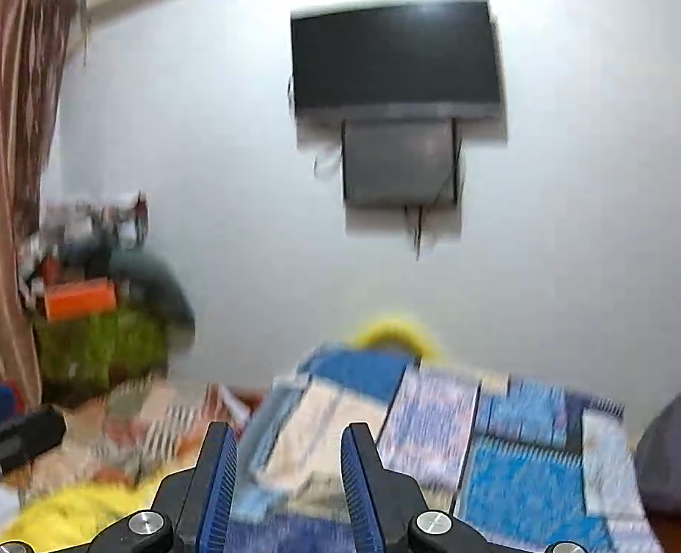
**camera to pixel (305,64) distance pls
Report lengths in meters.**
1.54

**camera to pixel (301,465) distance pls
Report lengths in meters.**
0.72

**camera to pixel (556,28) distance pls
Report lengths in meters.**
1.32

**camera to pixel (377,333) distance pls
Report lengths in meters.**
1.69

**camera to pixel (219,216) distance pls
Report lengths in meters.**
1.81

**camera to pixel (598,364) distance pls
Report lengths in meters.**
1.46

